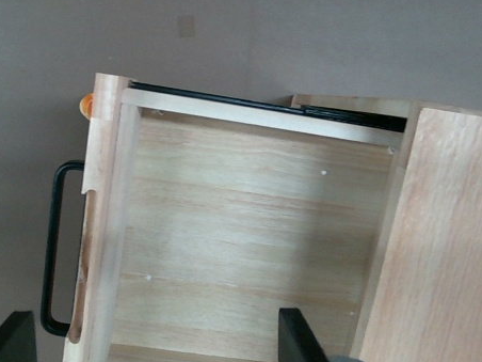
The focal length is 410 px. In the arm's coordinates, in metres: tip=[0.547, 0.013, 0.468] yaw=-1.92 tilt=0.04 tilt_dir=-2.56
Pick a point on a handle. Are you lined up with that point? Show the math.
Handle: pixel (52, 255)
Where the gripper would land: (162, 169)
Error right in the image ≈ -0.100 m
Error up in the image ≈ -0.068 m
Image right, in the arm's axes = (cos(yaw), sin(yaw)) = (cos(-1.92), sin(-1.92)) = (-0.342, -0.940)
Image up, in the arm's axes = (-sin(yaw), cos(yaw)) = (0.940, -0.342)
Move = error right · image right + error up · image up = -0.100 · (-0.342, -0.940) + (-0.068) · (0.940, -0.342) = (-0.030, 0.117) m
New position = tip + move = (0.547, 0.013) + (-0.030, 0.117) = (0.517, 0.130) m
Length of the move = √((-0.030)² + 0.117²) = 0.121 m
Lined up (within 0.02 m)? 0.121 ≥ 0.02, so no
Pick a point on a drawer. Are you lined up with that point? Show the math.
Drawer: pixel (244, 233)
Where the gripper would land: (162, 169)
Error right in the image ≈ 0.084 m
Error up in the image ≈ -0.070 m
Image right, in the arm's axes = (cos(yaw), sin(yaw)) = (cos(-1.92), sin(-1.92)) = (-0.342, -0.940)
Image up, in the arm's axes = (-sin(yaw), cos(yaw)) = (0.940, -0.342)
Move = error right · image right + error up · image up = 0.084 · (-0.342, -0.940) + (-0.070) · (0.940, -0.342) = (-0.095, -0.055) m
New position = tip + move = (0.547, 0.013) + (-0.095, -0.055) = (0.452, -0.042) m
Length of the move = √((-0.095)² + (-0.055)²) = 0.110 m
Lined up (within 0.02 m)? 0.110 ≥ 0.02, so no
